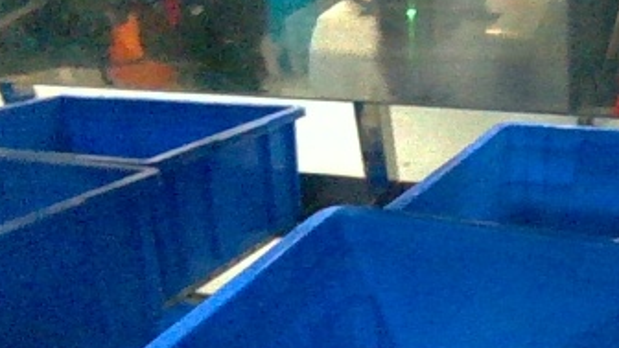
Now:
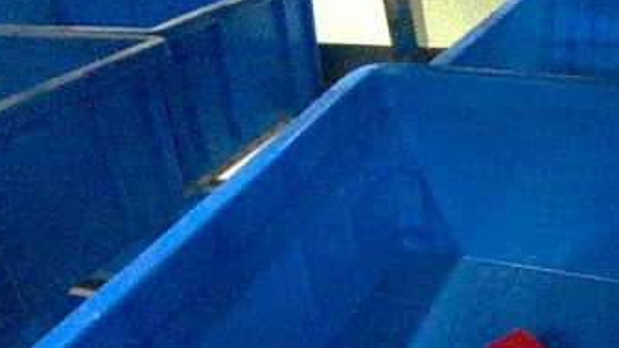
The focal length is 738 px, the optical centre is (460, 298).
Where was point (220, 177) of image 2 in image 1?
[199, 290]
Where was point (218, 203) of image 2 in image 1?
[194, 321]
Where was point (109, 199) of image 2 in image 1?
[94, 311]
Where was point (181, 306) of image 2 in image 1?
out of view
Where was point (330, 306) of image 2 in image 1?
out of view
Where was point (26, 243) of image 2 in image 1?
out of view
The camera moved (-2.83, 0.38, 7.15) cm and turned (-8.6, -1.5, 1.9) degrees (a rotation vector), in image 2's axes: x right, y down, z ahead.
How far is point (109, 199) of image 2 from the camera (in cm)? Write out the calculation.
Same point in image 1: (94, 311)
Lens distortion: small
With the camera's turn undone = (94, 311) rotated by (8.6, 1.5, -1.9) degrees = (114, 212)
Parallax in y = 212 − 199 = 13 px
Pixels from centre = 212 − 298 = -86 px
Depth = (focal length × move down − pixels from centre × move ahead) ÷ parallax = (738 × 0.38 − (-86) × 7.15) ÷ 13 = (280.44 − (-614.9)) ÷ 13 = 895.34 ÷ 13 = 68.9 cm
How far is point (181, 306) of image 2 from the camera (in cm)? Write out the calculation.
Same point in image 1: out of view, so can't triangulate
Depth ≈ 37.6 cm
